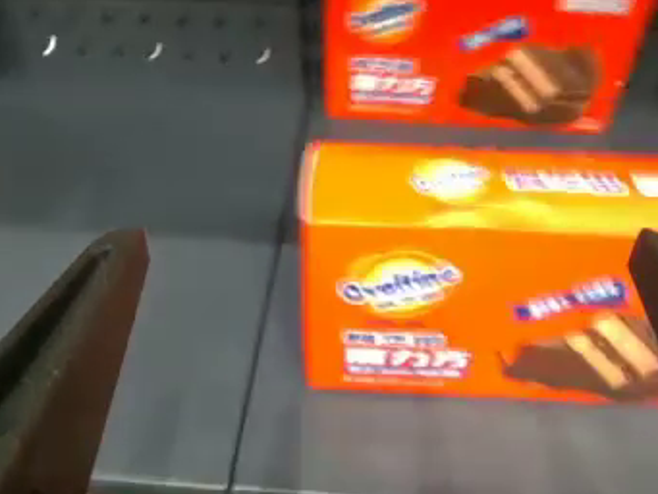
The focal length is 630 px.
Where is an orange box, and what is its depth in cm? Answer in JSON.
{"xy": [487, 33], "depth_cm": 37.8}
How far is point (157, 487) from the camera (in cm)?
24.8
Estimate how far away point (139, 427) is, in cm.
26.5
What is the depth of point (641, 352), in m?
0.242
